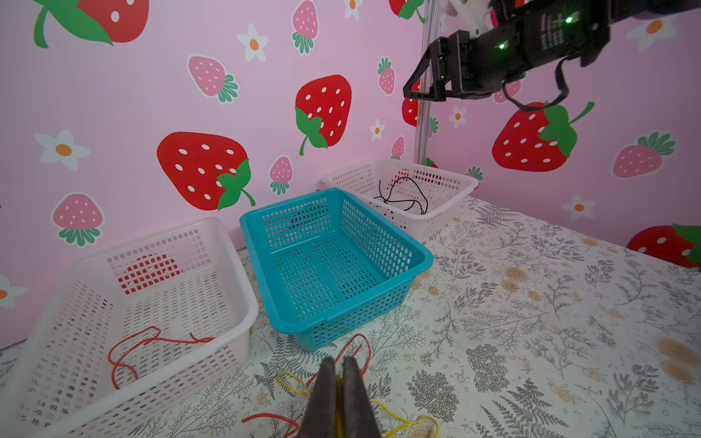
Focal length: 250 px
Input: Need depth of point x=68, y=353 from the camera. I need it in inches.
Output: approx. 13.4 in
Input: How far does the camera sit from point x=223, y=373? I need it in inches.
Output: approx. 14.0 in
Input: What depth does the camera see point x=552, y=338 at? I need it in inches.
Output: approx. 14.8 in
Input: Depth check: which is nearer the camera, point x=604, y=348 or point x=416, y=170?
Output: point x=604, y=348
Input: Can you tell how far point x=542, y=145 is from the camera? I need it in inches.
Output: approx. 24.8 in
